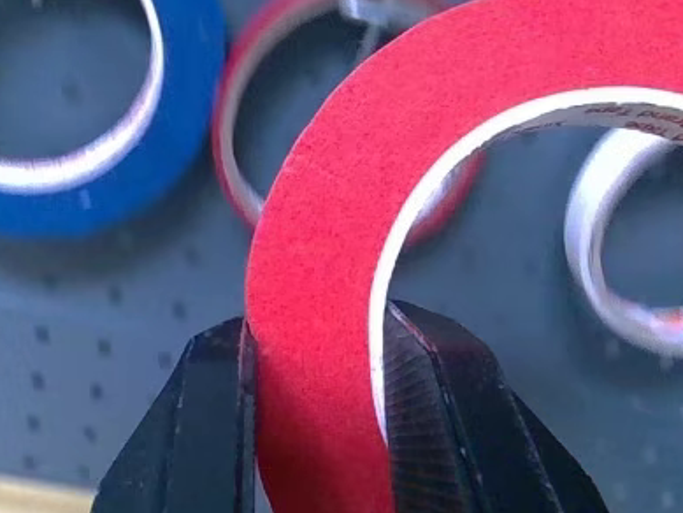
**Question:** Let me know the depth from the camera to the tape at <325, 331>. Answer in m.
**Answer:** 0.092 m

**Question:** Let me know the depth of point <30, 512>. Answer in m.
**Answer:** 0.283 m

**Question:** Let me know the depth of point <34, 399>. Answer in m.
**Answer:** 0.269 m

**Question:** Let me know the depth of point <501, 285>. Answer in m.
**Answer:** 0.247 m

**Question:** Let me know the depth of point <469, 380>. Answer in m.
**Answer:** 0.077 m

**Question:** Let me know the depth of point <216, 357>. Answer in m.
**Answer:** 0.079 m

